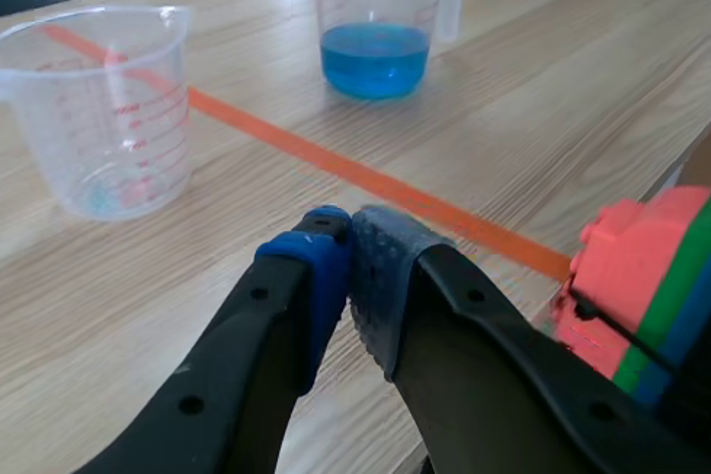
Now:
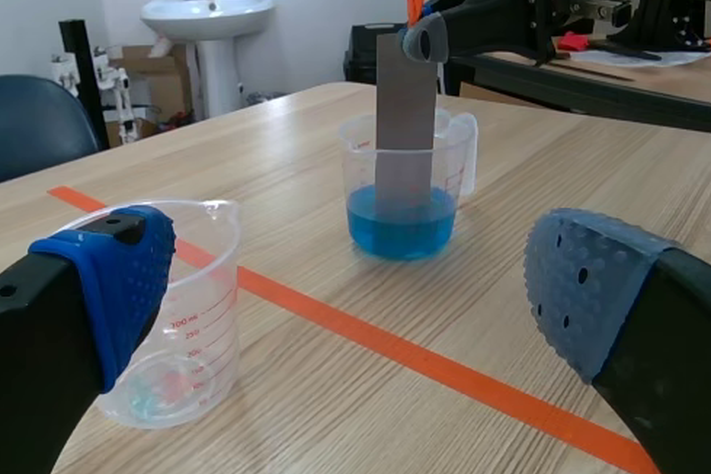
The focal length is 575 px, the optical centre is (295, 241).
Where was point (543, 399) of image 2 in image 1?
[476, 214]
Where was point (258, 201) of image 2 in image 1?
[239, 43]
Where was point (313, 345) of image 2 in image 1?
[269, 163]
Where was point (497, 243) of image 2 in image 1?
[470, 87]
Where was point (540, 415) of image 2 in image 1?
[469, 226]
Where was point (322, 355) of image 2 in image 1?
[275, 172]
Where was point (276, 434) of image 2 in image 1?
[221, 230]
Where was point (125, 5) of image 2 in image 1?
out of view
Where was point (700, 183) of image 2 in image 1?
[695, 44]
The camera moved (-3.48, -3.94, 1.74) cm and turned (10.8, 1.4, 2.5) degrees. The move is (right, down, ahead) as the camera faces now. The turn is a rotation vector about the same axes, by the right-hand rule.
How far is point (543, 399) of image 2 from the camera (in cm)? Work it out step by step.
In image 1: (476, 214)
Lens distortion: small
Corrected for the turn = (476, 214) rotated by (-10.8, -1.4, -2.5) degrees = (463, 315)
Shift in y = 315 − 399 = -84 px
Pixels from centre = 315 − 241 = 74 px
Depth = (focal length × move down − pixels from centre × move ahead) ÷ shift = (575 × (-3.94) − 74 × 1.74) ÷ (-84) = (-2265.5 − 128.76) ÷ (-84) = -2394.26 ÷ (-84) = 28.5 cm
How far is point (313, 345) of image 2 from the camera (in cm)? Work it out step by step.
In image 1: (269, 163)
Lens distortion: small
Corrected for the turn = (269, 163) rotated by (-10.8, -1.4, -2.5) degrees = (254, 273)
Shift in y = 273 − 345 = -72 px
Pixels from centre = 273 − 241 = 32 px
Depth = (focal length × move down − pixels from centre × move ahead) ÷ shift = (575 × (-3.94) − 32 × 1.74) ÷ (-72) = (-2265.5 − 55.68) ÷ (-72) = -2321.18 ÷ (-72) = 32.2 cm
